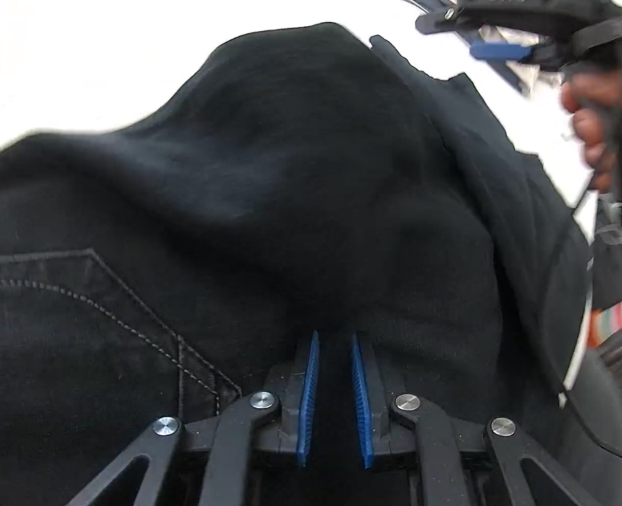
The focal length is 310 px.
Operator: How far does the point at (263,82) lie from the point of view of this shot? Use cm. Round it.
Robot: 12 centimeters.
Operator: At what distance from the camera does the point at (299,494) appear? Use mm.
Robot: 87 millimeters.
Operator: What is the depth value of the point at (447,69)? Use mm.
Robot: 413 millimeters.
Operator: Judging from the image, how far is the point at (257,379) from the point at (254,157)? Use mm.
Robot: 86 millimeters.
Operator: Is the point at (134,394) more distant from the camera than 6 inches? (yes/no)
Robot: No.
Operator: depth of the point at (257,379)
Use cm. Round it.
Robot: 11 centimeters.
